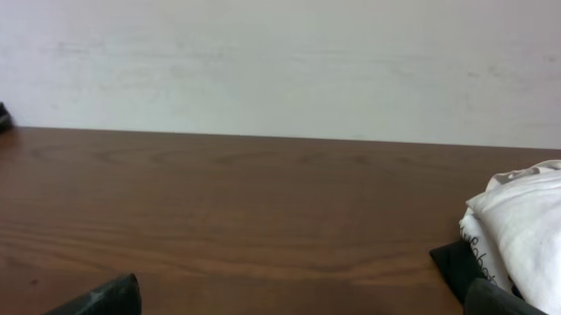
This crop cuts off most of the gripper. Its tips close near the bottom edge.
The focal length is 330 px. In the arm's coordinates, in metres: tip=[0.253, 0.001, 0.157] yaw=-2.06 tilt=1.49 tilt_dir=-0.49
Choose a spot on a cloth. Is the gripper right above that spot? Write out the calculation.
Cloth: pixel (553, 208)
Going straight down, the gripper lands: below the image
Offset right in the image ≈ 0.184 m
Offset up in the image ≈ 0.136 m
Image right, in the arm's axes = (cos(yaw), sin(yaw)) = (cos(-2.06), sin(-2.06)) = (-0.470, -0.883)
Image up, in the arm's axes = (-sin(yaw), cos(yaw)) = (0.883, -0.470)
Move = offset right × image right + offset up × image up = 0.184 × (-0.470, -0.883) + 0.136 × (0.883, -0.470) = (0.034, -0.226) m
New position = tip + move = (0.253, 0.001) + (0.034, -0.226) = (0.287, -0.225) m
Distance to move = √(0.034² + (-0.226)²) = 0.229 m
Lined up (within 0.02 m)? 0.229 ≥ 0.02, so no
